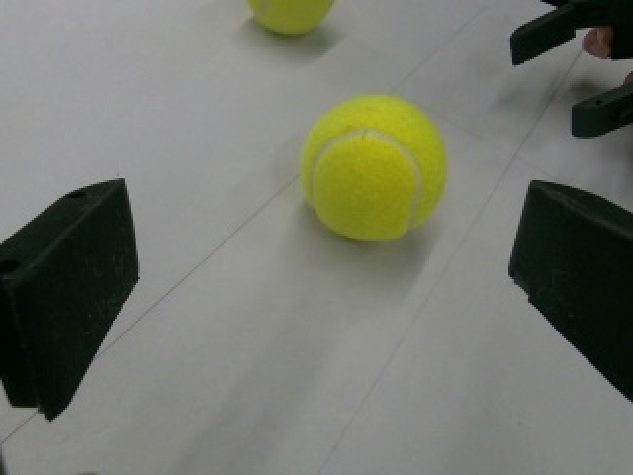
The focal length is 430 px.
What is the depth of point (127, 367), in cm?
16.2
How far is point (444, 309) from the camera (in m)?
0.20
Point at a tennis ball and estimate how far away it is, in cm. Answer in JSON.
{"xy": [374, 167], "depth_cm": 16.9}
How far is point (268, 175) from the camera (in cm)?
23.2
